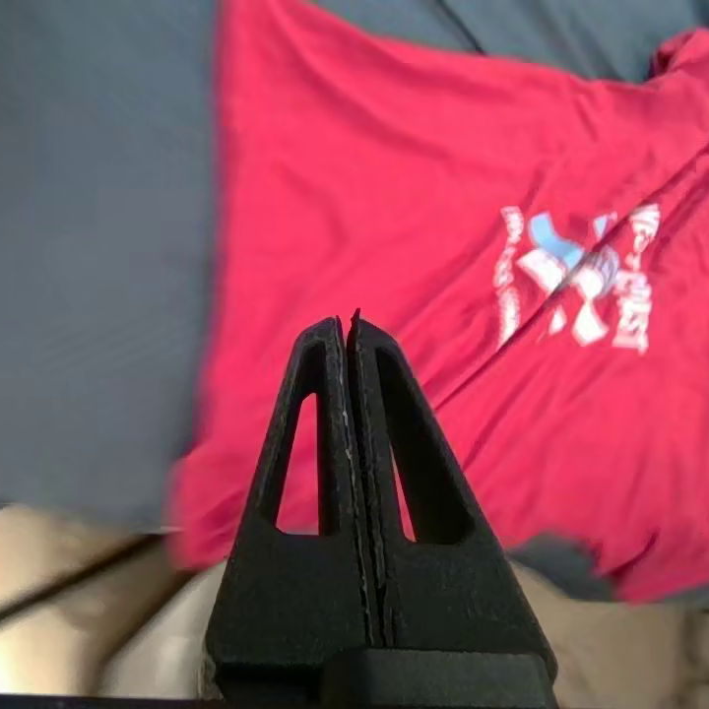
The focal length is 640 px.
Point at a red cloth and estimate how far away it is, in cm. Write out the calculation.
Position in the image: (450, 180)
Edge pixels: (510, 546), (548, 68)
Size in the image = sqrt((548 - 510)^2 + (546 - 68)^2) = 480 px
True size ≈ 36.8 cm
Distance = focal length * true size / size in the image = 640 * 36.8 / 480 = 49.1 cm
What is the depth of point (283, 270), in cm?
39.3
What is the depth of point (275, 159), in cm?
40.6
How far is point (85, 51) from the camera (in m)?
0.382
